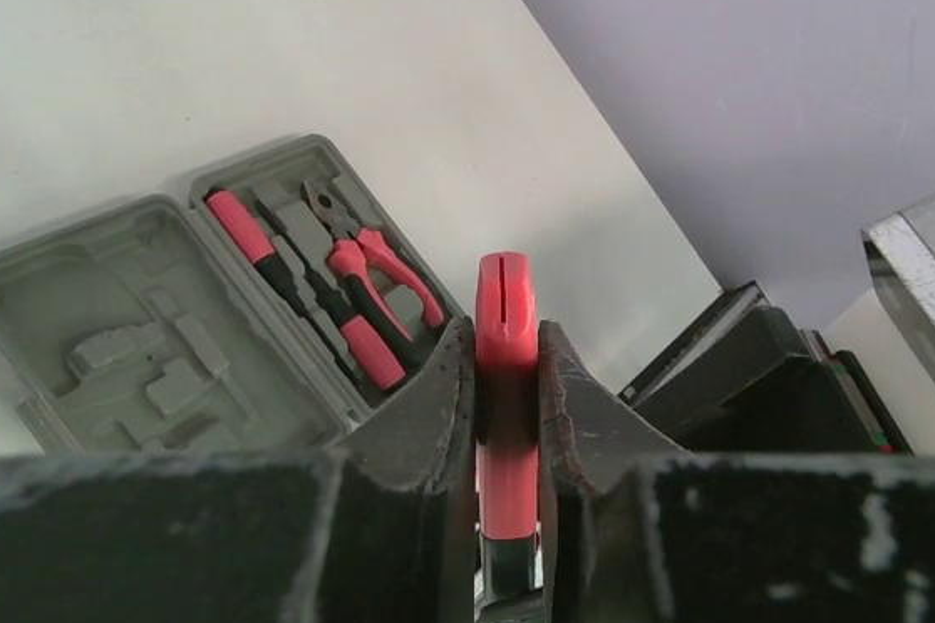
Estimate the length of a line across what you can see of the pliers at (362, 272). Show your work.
True size: about 4.5 cm
Edges: (346, 286), (391, 248)
Apparent size = sqrt((391 - 346)^2 + (286 - 248)^2) = 59 px
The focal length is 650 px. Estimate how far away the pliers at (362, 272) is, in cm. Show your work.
Distance = focal length * true size / apparent size = 650 * 4.5 / 59 = 49.6 cm
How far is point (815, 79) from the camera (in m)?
0.690
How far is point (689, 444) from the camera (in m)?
0.207
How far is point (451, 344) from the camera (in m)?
0.128
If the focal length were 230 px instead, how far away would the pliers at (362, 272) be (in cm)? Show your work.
Distance = focal length * true size / apparent size = 230 * 4.5 / 59 = 17.5 cm
